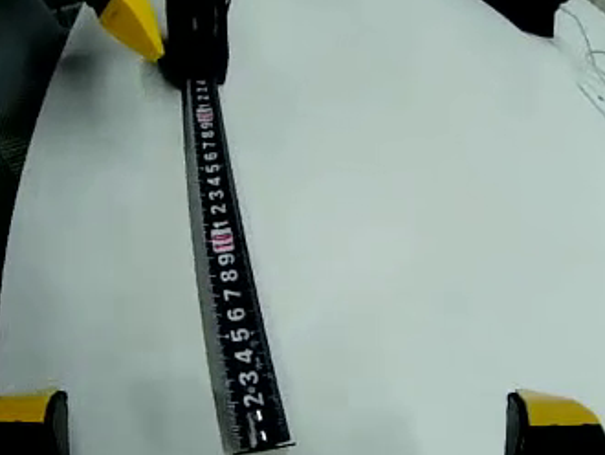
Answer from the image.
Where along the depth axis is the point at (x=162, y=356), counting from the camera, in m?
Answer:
Approximately 0.17 m
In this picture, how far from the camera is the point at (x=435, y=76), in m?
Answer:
Approximately 0.33 m
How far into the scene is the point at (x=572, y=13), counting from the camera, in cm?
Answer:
Approximately 57 cm
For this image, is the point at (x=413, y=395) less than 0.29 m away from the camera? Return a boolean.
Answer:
True
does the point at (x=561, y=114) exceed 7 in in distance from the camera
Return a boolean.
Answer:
True
